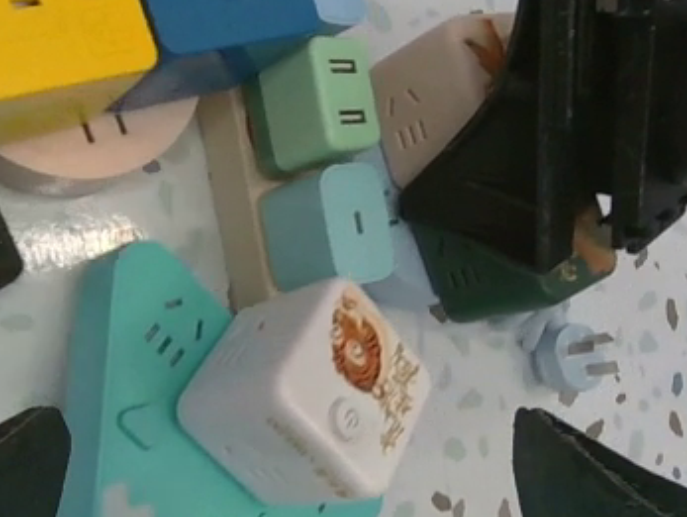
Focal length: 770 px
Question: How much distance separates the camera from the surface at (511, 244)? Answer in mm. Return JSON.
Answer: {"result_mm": 276}

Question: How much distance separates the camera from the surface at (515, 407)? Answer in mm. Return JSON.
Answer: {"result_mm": 413}

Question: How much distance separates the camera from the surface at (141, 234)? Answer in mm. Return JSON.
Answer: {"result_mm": 304}

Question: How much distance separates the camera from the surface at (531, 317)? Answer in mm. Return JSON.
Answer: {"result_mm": 427}

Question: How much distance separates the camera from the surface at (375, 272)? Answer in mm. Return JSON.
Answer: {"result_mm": 276}

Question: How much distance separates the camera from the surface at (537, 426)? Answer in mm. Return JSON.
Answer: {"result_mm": 132}

